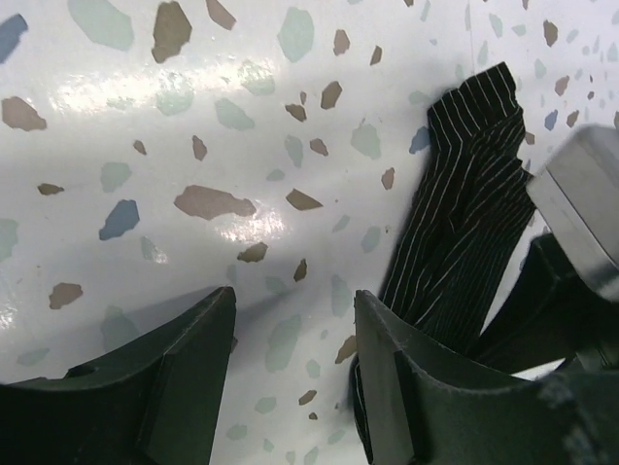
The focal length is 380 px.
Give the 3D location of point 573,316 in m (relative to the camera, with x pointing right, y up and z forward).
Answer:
(0.111, -0.035, 0.156)

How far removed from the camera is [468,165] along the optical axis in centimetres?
19.9

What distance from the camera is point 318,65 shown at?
0.159 meters

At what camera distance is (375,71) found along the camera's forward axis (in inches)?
6.90

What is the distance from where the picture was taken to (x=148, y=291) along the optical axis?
0.136m

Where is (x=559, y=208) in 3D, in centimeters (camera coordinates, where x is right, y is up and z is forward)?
(6.7, 0.6, 9.9)

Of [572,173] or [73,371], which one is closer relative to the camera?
[73,371]

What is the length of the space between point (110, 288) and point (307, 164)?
0.090m

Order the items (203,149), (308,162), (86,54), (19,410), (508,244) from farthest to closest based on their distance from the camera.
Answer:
(508,244)
(308,162)
(203,149)
(86,54)
(19,410)

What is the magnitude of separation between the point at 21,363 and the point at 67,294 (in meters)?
0.025

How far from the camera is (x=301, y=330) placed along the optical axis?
0.576ft

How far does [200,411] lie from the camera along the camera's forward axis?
10.3cm

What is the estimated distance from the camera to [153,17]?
0.407 feet

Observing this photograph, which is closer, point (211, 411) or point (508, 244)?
point (211, 411)

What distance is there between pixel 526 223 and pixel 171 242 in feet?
0.725

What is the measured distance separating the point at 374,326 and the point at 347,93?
4.29 inches

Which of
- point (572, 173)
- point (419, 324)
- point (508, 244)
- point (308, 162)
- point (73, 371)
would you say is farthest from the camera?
point (508, 244)

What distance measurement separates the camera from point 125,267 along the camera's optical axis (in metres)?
0.131

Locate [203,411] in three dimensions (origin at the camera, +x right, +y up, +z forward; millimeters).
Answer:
(-30, -50, 105)

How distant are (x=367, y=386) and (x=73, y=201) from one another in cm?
11.0

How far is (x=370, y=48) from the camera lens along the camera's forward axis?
0.172 meters

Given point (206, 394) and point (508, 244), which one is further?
point (508, 244)

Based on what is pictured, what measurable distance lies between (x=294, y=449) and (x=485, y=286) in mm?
145
